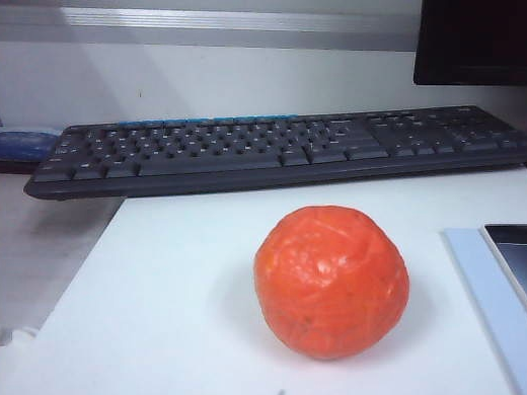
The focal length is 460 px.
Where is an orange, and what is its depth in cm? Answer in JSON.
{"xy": [331, 283], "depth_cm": 19.6}
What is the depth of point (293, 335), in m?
0.208
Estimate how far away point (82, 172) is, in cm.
36.4
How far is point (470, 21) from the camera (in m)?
0.364
